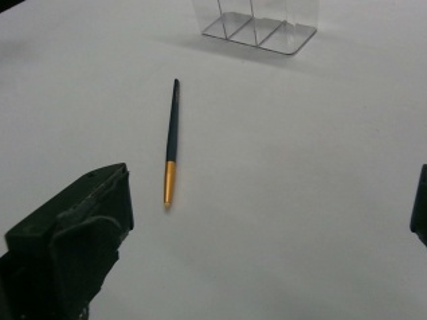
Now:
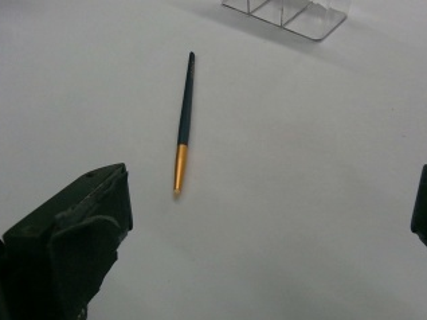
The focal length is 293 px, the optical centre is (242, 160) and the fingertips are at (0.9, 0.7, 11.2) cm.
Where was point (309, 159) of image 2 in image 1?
[291, 162]
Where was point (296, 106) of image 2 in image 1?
[274, 115]
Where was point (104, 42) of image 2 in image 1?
[97, 80]
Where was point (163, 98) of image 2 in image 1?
[151, 123]
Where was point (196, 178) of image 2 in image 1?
[185, 191]
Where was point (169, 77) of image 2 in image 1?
[157, 103]
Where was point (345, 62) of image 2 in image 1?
[318, 70]
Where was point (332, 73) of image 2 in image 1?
[306, 81]
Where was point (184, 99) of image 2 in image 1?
[171, 121]
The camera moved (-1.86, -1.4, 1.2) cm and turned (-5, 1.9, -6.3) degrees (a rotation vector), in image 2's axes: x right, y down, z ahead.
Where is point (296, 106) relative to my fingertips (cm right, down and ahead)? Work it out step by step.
Same point in image 1: (274, 115)
Lens distortion: small
With the camera's turn undone = (274, 115) rotated by (5, -1.9, 6.3) degrees = (271, 92)
Parallax in x = 271 - 296 = -25 px
Pixels from centre = 271 - 242 = 29 px
Depth = (focal length · move right - pixels from centre · move ahead) / parallax = (293 · (-1.86) - 29 · 1.2) / (-25) = (-544.98 - 34.8) / (-25) = -579.78 / (-25) = 23.2 cm
Right of the camera = (x - centre x) · depth / focal length = (296 - 242) · 23.2 / 293 = 4.3 cm
Down from the camera = (y - centre y) · depth / focal length = (106 - 160) · 23.2 / 293 = -4.3 cm
Offset = (right, down, depth) - fingertips = (4.3, -4.3, 23.2) - (0.9, 0.7, 11.2) = (3.4, -5.0, 12.0) cm
Would the fingertips close on that exact spot? no
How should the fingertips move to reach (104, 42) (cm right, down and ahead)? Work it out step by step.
Same point in image 1: (97, 80)
Lens distortion: small
With the camera's turn undone = (97, 80) rotated by (5, -1.9, 6.3) degrees = (92, 33)
Parallax in x = 92 - 104 = -12 px
Pixels from centre = 92 - 242 = -150 px
Depth = (focal length · move right - pixels from centre · move ahead) / parallax = (293 · (-1.86) - (-150) · 1.2) / (-12) = (-544.98 - (-180)) / (-12) = -364.98 / (-12) = 30.4 cm
Right of the camera ≈ -14.5 cm
Down from the camera ≈ -12.4 cm
Offset = (right, down, depth) - fingertips = (-14.5, -12.4, 30.4) - (0.9, 0.7, 11.2) = (-15.4, -13.1, 19.2) cm
Would the fingertips close on that exact spot? no
